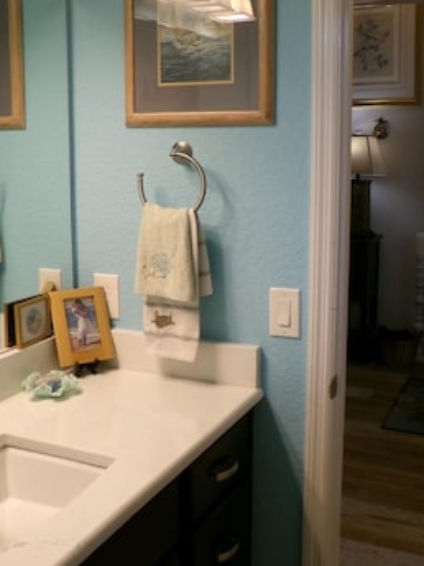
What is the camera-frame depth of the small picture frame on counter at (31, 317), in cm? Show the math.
Opposite edges: (28, 297), (28, 346)
True size parallel to the image plane ≈ 12.6 cm
Apparent size = 346 - 297 = 49 px
Focal length ≈ 670 px
Distance = focal length · true size / apparent size = 670 · 12.6 / 49 = 172.3 cm
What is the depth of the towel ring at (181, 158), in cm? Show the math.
Opposite edges: (190, 144), (190, 209)
True size parallel to the image plane ≈ 16.2 cm
Apparent size = 209 - 144 = 65 px
Distance = focal length · true size / apparent size = 670 · 16.2 / 65 = 167.0 cm
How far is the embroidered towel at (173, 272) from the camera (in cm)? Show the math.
Opposite edges: (173, 207), (173, 359)
True size parallel to the image plane ≈ 37.7 cm
Apparent size = 359 - 207 = 152 px
Distance = focal length · true size / apparent size = 670 · 37.7 / 152 = 166.2 cm
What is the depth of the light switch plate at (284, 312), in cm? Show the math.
Opposite edges: (284, 287), (284, 338)
True size parallel to the image plane ≈ 12.2 cm
Apparent size = 338 - 287 = 51 px
Distance = focal length · true size / apparent size = 670 · 12.2 / 51 = 160.3 cm
